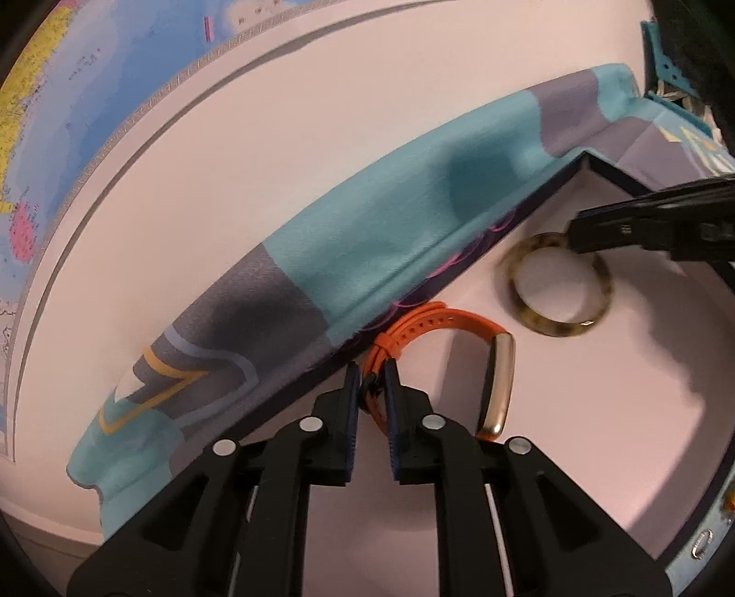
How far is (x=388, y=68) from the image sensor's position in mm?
130

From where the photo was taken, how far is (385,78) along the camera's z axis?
134mm

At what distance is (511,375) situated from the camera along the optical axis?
95 millimetres

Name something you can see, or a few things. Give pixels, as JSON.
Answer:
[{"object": "teal perforated rack", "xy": [661, 60]}]

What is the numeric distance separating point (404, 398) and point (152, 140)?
167 millimetres

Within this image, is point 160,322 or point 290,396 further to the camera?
point 160,322

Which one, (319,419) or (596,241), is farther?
(596,241)

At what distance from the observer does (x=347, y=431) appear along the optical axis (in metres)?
0.078

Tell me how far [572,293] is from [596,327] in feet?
0.075

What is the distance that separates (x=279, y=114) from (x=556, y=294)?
0.175m

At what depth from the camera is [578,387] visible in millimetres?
98

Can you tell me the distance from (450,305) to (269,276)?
10.4cm

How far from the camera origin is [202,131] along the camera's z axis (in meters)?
0.108

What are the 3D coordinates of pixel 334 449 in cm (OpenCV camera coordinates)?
(-1.0, 4.4, 7.2)

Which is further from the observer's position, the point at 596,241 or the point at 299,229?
the point at 299,229

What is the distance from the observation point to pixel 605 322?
10.5 centimetres

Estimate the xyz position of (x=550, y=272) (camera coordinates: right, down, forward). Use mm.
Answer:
(99, -13, 130)

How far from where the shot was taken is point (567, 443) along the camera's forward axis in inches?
3.47
